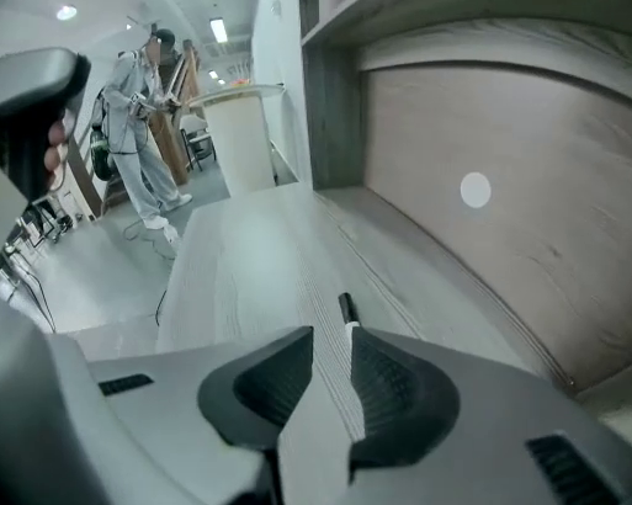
**Question:** Do you think the spot at pixel (x=270, y=314) or the spot at pixel (x=260, y=117) is closer to the camera?
**Answer:** spot at pixel (x=270, y=314)

**Question:** the depth at the round white knob seen at (x=476, y=190) in inches?
**Answer:** 7.5

**Question:** I want the one farther from the camera, the spot at pixel (x=230, y=115) or the black cap seen at (x=344, y=308).
**Answer:** spot at pixel (x=230, y=115)

**Question:** Which is farther out, the spot at pixel (x=357, y=190) or the spot at pixel (x=366, y=250)?
**Answer:** spot at pixel (x=357, y=190)

**Question:** In this picture, how far from the camera is the spot at pixel (x=197, y=240) in inches?
**Answer:** 13.7

**Question:** how far away is the spot at pixel (x=266, y=325) from the camera in this shot
(Unit: inches)
**Answer:** 8.4

**Question:** How far apart are the round white knob seen at (x=476, y=190) and the black cap seen at (x=344, y=308) in real space, point to point in inches?
**Answer:** 9.3

